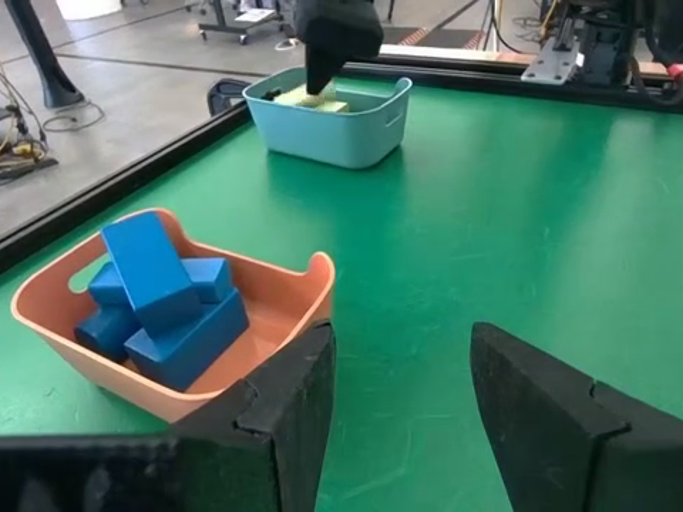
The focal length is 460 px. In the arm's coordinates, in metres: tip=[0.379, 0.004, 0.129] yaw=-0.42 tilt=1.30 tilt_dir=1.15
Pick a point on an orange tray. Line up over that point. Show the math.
Orange tray: at (288, 296)
Spot straight below the gripper: below the image
Error right in the image ~ -0.056 m
Error up in the image ~ 0.132 m
Image right, in the arm's axes = (cos(yaw), sin(yaw)) = (cos(-0.42), sin(-0.42)) = (0.913, -0.408)
Image up, in the arm's axes = (-sin(yaw), cos(yaw)) = (0.408, 0.913)
Move = error right * image right + error up * image up = -0.056 * (0.913, -0.408) + 0.132 * (0.408, 0.913) = (0.003, 0.143) m
Goal = tip + move = (0.379, 0.004) + (0.003, 0.143) = (0.382, 0.147) m
Length of the move = sqrt(0.003**2 + 0.143**2) = 0.143 m
Lined up before the move (within 0.02 m)? 0.143 >= 0.02, so no
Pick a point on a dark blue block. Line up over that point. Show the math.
Dark blue block: at (104, 332)
Spot straight below the gripper: below the image
Error right in the image ~ -0.153 m
Error up in the image ~ 0.104 m
Image right, in the arm's axes = (cos(yaw), sin(yaw)) = (cos(-0.42), sin(-0.42)) = (0.913, -0.408)
Image up, in the arm's axes = (-sin(yaw), cos(yaw)) = (0.408, 0.913)
Move = error right * image right + error up * image up = -0.153 * (0.913, -0.408) + 0.104 * (0.408, 0.913) = (-0.097, 0.157) m
Goal = tip + move = (0.379, 0.004) + (-0.097, 0.157) = (0.282, 0.161) m
Length of the move = sqrt((-0.097)**2 + 0.157**2) = 0.185 m
Lined up before the move (within 0.02 m)? 0.185 >= 0.02, so no
